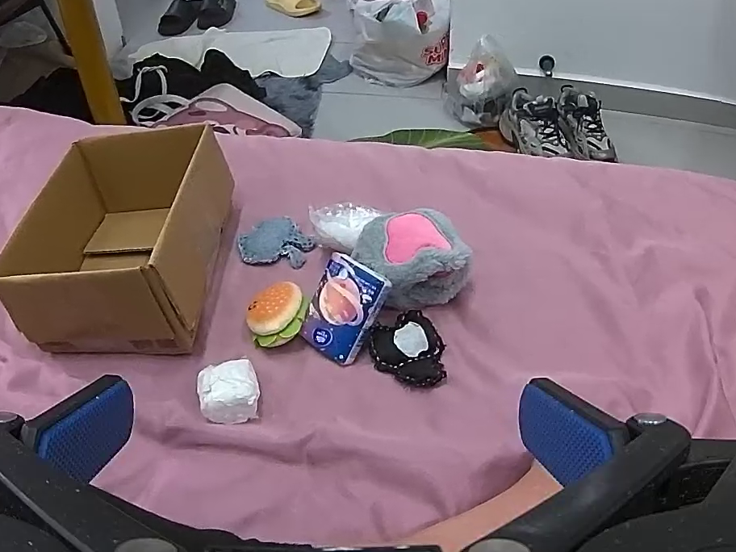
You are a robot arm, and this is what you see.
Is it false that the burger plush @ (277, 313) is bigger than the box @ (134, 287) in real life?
Yes.
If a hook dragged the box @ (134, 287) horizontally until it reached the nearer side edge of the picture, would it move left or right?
Left.
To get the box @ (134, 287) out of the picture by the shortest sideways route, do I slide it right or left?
Left.
